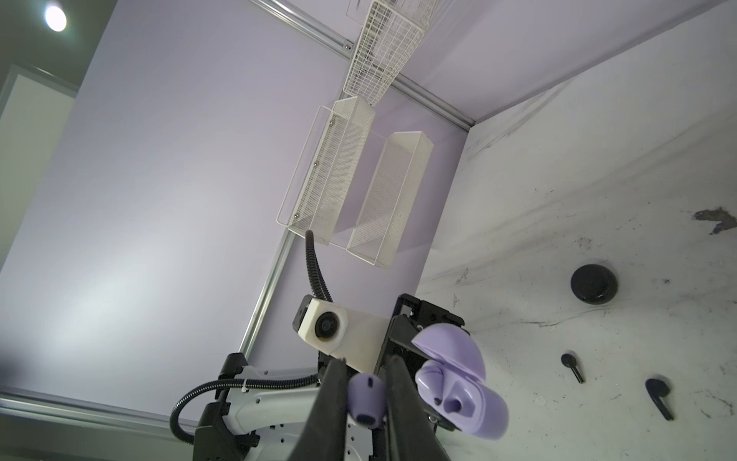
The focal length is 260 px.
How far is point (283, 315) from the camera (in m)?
0.706
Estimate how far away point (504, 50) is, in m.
0.549
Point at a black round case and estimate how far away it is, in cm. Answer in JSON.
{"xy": [594, 284], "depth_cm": 33.2}
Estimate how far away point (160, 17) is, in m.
0.627
